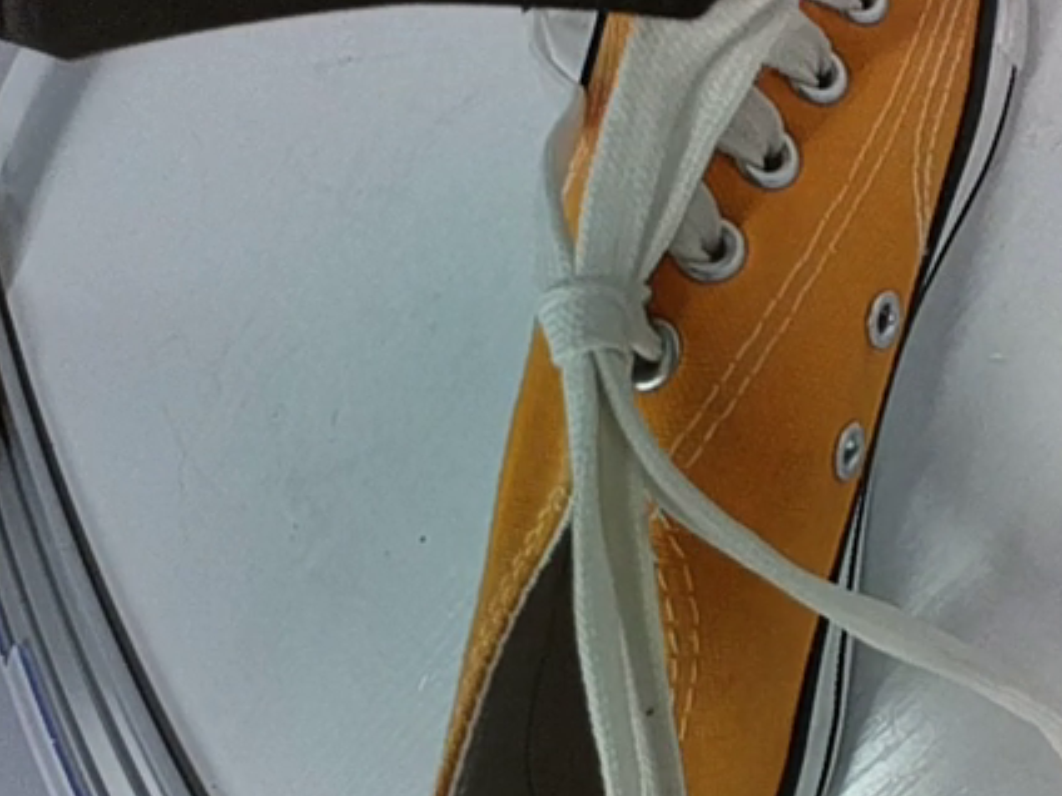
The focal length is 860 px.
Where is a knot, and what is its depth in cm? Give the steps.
Pixel: (589, 314)
Edges: (542, 327), (641, 308)
Span in the image = √((641 - 542)² + (327 - 308)²) = 101 px
True span ≈ 1.2 cm
Depth = focal length × true span / span in the image = 860 × 1.2 / 101 = 10.2 cm
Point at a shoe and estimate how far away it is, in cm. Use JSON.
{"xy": [767, 168], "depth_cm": 11.5}
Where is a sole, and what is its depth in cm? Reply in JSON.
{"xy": [1000, 36], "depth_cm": 12.7}
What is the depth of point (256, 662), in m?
0.24
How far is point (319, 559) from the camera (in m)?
0.23
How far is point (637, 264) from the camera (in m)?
0.10
